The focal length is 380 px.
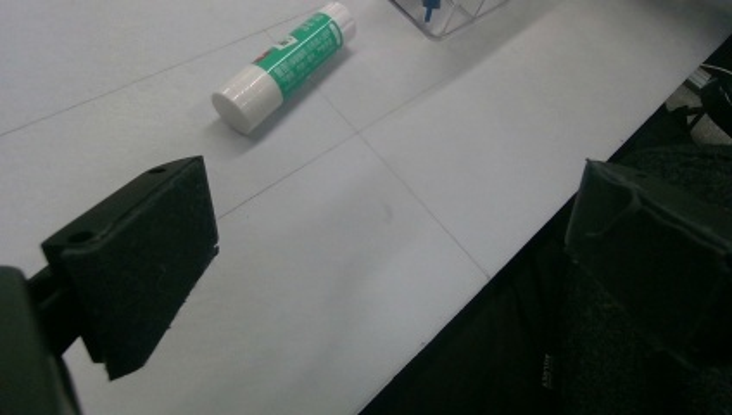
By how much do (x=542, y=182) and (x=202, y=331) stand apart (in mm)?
201

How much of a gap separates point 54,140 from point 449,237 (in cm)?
20.1

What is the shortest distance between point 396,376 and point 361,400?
1.9 cm

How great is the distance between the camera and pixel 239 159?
0.634 feet

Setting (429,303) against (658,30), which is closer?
(429,303)

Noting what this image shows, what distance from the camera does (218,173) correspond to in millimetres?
188

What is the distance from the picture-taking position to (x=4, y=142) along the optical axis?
17.3 centimetres

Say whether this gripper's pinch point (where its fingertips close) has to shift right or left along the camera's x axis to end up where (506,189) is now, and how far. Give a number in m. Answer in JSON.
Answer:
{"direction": "right", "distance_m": 0.078}

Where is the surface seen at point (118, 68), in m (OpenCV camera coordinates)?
(-0.135, -0.076, 0.202)

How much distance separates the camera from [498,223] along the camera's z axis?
8.19 inches

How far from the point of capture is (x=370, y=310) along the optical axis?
0.574 feet

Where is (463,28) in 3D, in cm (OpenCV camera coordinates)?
(7.1, -13.0, 27.1)

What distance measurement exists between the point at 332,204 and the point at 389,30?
139mm

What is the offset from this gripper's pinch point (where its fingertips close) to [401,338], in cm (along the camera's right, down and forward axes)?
(1.1, 6.4, 6.5)

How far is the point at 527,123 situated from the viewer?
0.244 meters

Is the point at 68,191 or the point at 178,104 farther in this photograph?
the point at 178,104

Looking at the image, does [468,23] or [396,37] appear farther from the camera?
[468,23]

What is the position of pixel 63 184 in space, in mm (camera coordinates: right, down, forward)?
(-140, -11, 171)

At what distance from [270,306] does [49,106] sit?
15.0 cm

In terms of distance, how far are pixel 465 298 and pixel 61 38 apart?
0.256m

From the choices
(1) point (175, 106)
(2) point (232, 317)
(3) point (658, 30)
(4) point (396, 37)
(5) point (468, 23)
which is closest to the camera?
(2) point (232, 317)

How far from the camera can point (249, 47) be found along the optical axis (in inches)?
8.88

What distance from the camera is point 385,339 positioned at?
0.171m

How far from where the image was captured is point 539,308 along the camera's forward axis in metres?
0.264

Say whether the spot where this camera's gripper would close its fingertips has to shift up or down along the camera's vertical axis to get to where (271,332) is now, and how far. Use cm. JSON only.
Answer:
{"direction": "down", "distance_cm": 5.9}

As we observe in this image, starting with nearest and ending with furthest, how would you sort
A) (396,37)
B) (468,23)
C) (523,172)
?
1. (523,172)
2. (396,37)
3. (468,23)

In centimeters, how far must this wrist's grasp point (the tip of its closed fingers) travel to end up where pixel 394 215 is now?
9.1
